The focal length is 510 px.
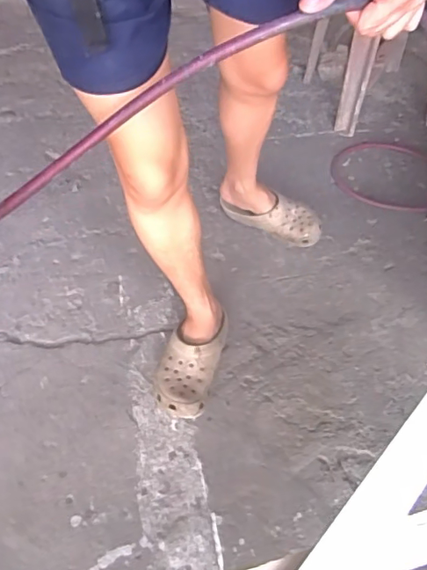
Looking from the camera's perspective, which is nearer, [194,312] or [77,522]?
[77,522]

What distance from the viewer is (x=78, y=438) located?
920mm

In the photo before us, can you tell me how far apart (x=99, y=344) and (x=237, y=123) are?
0.505 m

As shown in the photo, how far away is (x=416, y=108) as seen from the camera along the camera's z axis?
1.513 meters

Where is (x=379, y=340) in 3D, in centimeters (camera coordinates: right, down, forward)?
(34.9, 11.6, 102.2)

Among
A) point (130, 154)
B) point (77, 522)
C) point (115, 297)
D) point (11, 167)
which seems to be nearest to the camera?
point (130, 154)

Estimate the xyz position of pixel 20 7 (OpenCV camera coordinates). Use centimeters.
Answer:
(-67.3, -98.6, 189.3)

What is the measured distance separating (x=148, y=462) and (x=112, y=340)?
262 mm

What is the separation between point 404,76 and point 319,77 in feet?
0.981

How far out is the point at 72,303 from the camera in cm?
110.0

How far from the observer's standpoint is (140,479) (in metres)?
0.875

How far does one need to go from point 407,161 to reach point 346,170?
0.605ft

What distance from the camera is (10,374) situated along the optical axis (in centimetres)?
100.4

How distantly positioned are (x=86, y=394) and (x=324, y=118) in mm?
1039

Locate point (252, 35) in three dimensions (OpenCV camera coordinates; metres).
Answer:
(0.037, -0.226, 0.460)

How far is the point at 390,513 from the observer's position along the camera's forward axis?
40.4 centimetres

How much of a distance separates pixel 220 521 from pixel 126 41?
0.712 meters

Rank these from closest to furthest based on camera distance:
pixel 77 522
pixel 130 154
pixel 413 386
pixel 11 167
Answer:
pixel 130 154, pixel 77 522, pixel 413 386, pixel 11 167

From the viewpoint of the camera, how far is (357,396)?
37.28 inches

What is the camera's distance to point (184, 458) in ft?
2.927

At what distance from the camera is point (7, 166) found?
4.473 ft

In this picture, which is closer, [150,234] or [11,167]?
[150,234]

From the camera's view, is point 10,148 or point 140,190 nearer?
point 140,190
